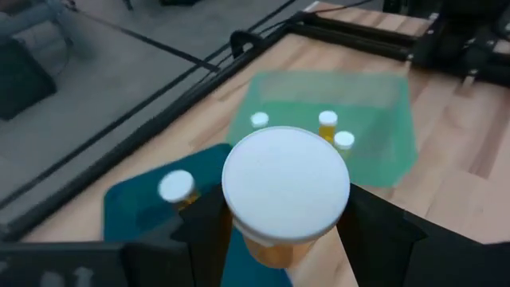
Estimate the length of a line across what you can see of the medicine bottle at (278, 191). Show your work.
True size: about 4.3 cm
Edge pixels: (223, 194), (349, 188)
Size in the image = sqrt((349 - 223)^2 + (194 - 188)^2) = 126 px
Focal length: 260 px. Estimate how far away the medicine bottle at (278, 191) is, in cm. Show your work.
Distance from the camera = focal length * true size / size in the image = 260 * 4.3 / 126 = 8.9 cm
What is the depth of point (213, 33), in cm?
267.1
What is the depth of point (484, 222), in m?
0.321
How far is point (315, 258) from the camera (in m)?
0.323
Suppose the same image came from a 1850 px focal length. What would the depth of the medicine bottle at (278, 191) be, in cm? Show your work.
Distance from the camera = focal length * true size / size in the image = 1850 * 4.3 / 126 = 63.1 cm
